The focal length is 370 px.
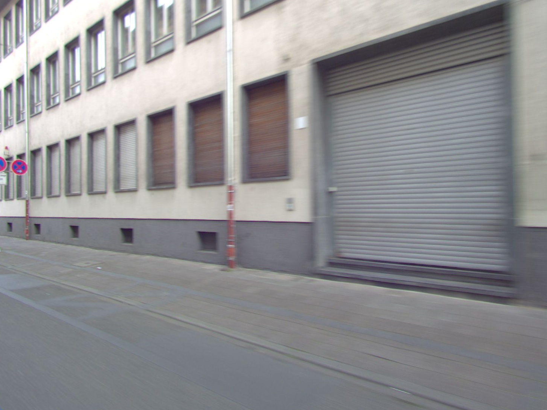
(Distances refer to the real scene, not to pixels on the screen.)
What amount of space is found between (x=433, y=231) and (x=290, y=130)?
317cm

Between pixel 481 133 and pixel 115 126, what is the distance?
9890mm

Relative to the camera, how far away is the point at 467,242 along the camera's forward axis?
5.57 m

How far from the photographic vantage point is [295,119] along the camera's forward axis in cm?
702

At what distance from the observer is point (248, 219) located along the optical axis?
25.5ft

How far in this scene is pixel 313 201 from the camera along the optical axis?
22.1 ft

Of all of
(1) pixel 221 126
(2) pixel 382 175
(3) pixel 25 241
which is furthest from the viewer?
(3) pixel 25 241

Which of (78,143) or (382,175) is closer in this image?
(382,175)

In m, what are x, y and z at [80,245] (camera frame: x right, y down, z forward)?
(-6.67, 1.36, 12.82)

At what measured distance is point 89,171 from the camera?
12.5 meters

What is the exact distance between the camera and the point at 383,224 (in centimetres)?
637

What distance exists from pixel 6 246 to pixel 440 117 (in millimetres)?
15986

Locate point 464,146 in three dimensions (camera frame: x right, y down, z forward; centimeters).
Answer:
(284, -85, 561)

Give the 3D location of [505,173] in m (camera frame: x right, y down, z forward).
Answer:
(3.21, -0.42, 5.25)

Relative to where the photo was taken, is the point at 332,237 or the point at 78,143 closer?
the point at 332,237

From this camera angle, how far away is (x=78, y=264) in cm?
993

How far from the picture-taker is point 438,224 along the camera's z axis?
581 cm

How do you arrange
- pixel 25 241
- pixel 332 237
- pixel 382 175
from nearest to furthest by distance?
pixel 382 175, pixel 332 237, pixel 25 241

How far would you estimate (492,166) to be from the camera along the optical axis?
5.39 metres

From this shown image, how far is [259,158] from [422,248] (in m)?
3.62

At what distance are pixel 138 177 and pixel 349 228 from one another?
6442 mm

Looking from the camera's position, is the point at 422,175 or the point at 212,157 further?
the point at 212,157

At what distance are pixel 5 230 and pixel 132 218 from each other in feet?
38.9
